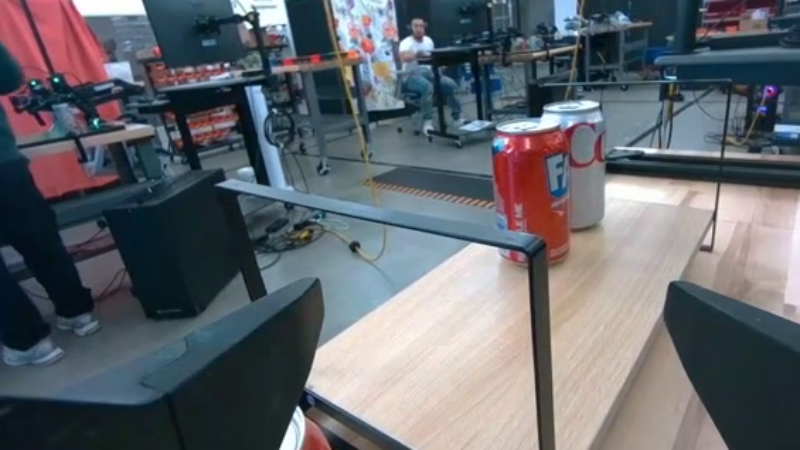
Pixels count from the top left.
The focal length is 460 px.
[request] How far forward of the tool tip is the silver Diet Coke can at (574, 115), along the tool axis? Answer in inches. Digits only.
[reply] 13.6
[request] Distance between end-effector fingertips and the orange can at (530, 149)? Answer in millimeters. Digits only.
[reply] 280
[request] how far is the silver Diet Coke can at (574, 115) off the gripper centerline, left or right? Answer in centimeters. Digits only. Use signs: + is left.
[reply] -10.2
